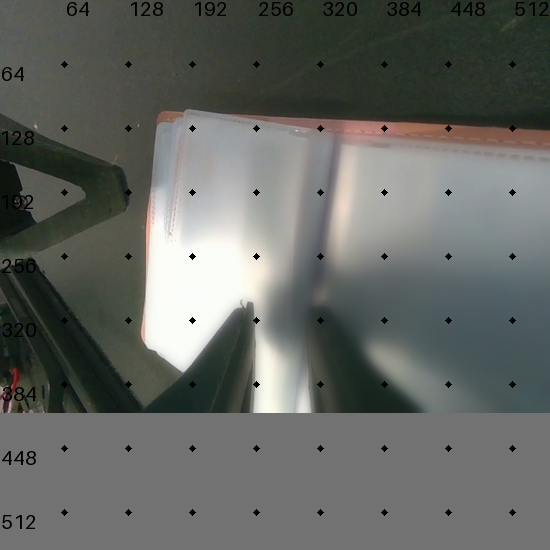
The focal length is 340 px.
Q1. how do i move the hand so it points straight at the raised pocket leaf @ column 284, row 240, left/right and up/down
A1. 0.000 metres right, 0.024 metres up

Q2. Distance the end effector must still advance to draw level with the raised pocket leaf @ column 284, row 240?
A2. 0.007 metres

